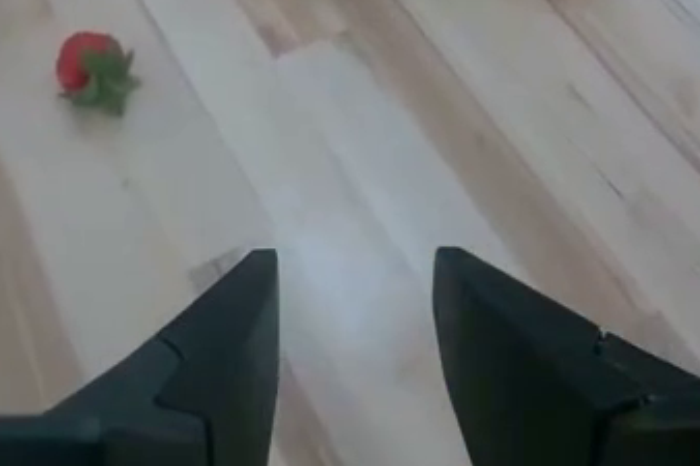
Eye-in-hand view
The lateral shift required before the jaws line up with the strawberry @ (96, 79) is ten centimetres left.
To be level with the strawberry @ (96, 79), the gripper must still advance twenty centimetres.
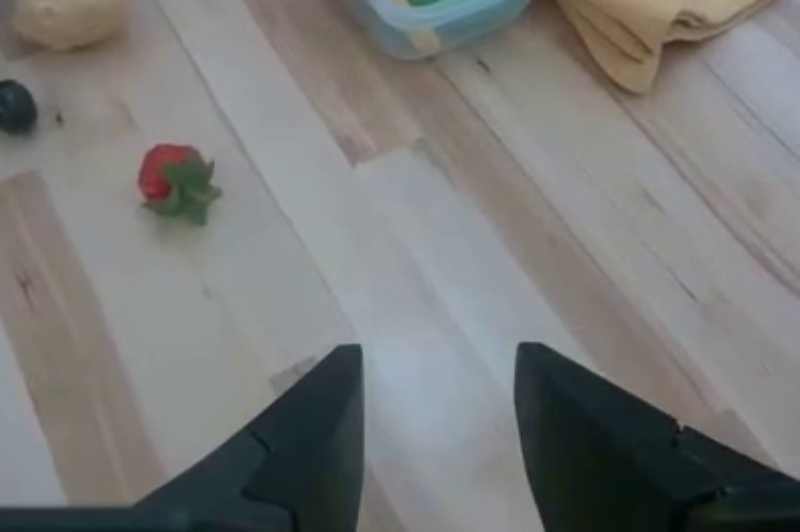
The lateral shift required before the jaws line up with the small dark berry @ (9, 108) is nineteen centimetres left.
To be level with the small dark berry @ (9, 108), the gripper must still advance twenty-three centimetres.
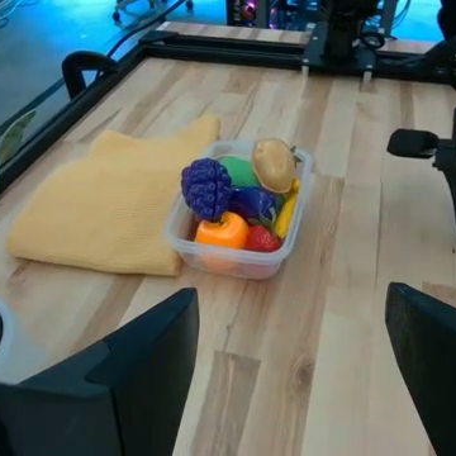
The lateral shift required before the jaws line up with the white pot @ (15, 362) is seventeen centimetres left.
To be level with the white pot @ (15, 362), the gripper must still advance fourteen centimetres.
